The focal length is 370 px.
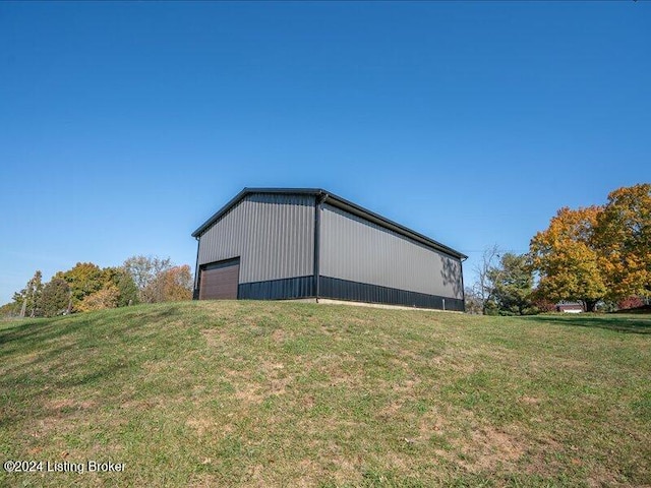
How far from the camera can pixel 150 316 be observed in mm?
12125

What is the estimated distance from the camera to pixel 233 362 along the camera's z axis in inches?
310

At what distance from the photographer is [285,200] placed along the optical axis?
755 inches

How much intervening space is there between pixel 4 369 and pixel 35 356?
791 mm

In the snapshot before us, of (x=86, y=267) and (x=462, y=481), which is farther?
(x=86, y=267)

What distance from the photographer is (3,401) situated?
666 centimetres

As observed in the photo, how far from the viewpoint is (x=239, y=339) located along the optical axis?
366 inches

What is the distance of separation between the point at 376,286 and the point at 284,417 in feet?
50.0

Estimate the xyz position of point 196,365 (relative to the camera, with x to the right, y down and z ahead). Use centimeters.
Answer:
(-266, 251, 770)

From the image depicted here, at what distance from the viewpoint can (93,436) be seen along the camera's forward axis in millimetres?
5324

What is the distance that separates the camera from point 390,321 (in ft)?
41.5

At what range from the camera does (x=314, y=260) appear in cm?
1695

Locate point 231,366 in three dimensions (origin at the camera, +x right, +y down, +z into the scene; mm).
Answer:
(-1935, 2521, 7660)

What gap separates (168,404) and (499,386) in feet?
20.3

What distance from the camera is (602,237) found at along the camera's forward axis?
29172mm

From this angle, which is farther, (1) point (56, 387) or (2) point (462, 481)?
(1) point (56, 387)

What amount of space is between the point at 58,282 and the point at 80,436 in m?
61.8

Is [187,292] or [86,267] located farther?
[86,267]

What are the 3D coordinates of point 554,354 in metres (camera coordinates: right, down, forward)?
(6.38, 3.07, 10.37)

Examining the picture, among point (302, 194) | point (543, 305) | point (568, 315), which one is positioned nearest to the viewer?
point (302, 194)

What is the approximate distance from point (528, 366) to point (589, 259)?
29.8 meters

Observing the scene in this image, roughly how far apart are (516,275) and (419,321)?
132 feet

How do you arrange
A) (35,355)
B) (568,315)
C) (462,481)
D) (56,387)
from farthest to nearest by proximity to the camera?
(568,315) → (35,355) → (56,387) → (462,481)
